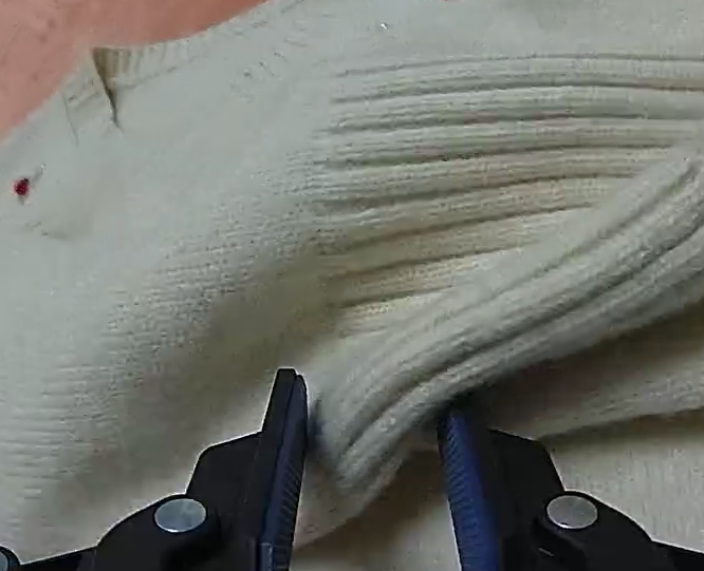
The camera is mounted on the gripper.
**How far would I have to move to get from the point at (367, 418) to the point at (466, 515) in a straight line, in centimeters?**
Straight line: 3.2 cm.

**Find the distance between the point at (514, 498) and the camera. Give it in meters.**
About 0.087 m.

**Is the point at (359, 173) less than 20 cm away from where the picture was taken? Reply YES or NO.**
YES.

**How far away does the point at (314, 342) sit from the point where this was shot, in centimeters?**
I'd say 13.9 cm.

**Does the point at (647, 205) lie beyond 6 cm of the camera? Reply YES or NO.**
YES.

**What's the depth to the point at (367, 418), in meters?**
That's 0.115 m.

